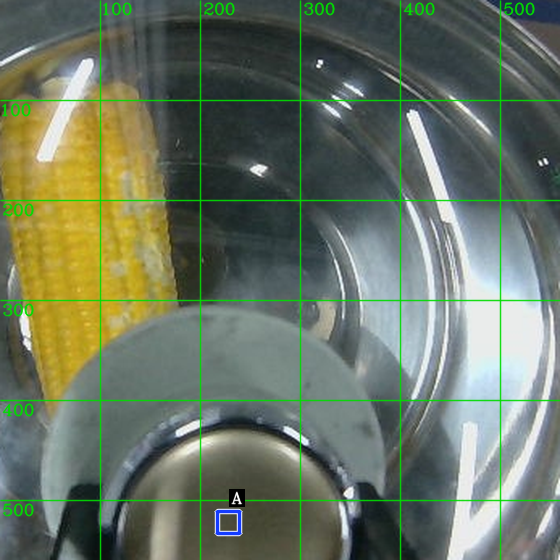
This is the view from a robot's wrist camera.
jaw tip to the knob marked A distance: 1.0 inches
